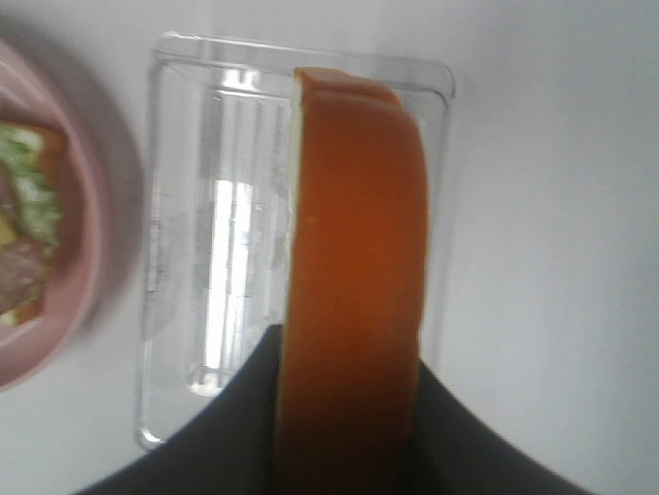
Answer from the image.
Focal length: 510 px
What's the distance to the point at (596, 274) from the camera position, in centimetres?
Close to 27.6 centimetres.

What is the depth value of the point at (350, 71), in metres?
Maybe 0.270 metres.

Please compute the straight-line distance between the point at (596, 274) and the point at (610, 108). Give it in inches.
Around 3.4 inches.

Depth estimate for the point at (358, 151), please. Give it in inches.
3.1 inches from the camera.

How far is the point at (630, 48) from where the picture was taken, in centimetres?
Approximately 25.9 centimetres.

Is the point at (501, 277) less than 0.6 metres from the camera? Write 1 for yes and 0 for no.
1

